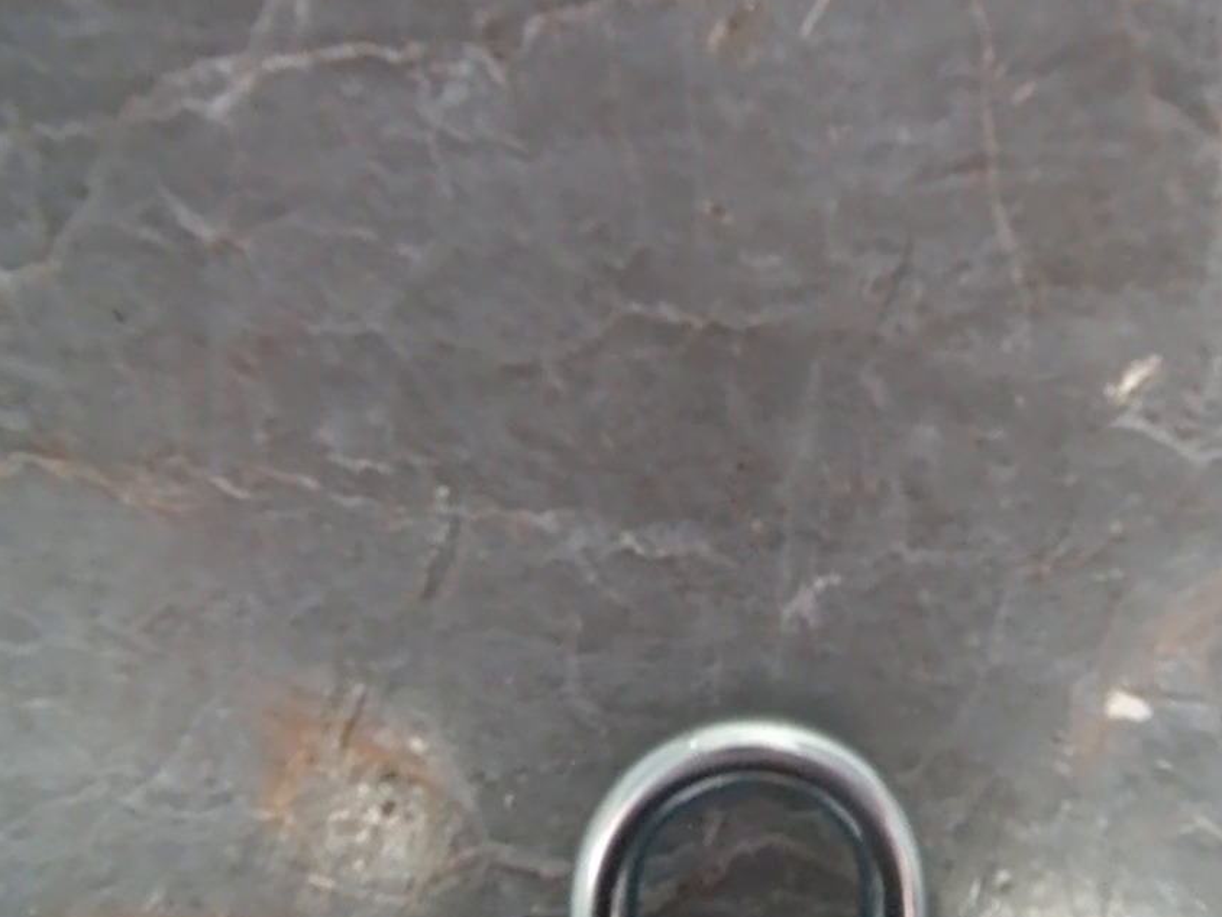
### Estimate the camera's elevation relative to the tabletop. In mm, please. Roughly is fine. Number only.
85

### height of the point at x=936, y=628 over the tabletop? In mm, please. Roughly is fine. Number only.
0

